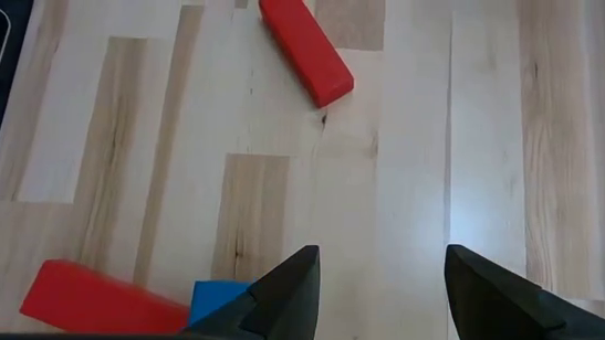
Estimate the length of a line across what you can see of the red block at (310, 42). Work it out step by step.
Real size ≈ 2.6 cm
Endpoints: (287, 57), (324, 34)
Size in pixels = sqrt((324 - 287)^2 + (57 - 34)^2) = 44 px
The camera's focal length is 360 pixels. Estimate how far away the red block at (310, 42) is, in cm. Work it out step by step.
Distance from the camera = focal length * real size / size in pixels = 360 * 2.6 / 44 = 21.3 cm
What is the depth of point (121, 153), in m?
0.21
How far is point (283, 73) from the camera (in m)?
0.22
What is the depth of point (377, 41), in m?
0.23
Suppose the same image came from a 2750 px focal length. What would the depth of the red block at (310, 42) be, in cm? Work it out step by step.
Distance from the camera = focal length * real size / size in pixels = 2750 * 2.6 / 44 = 162.5 cm
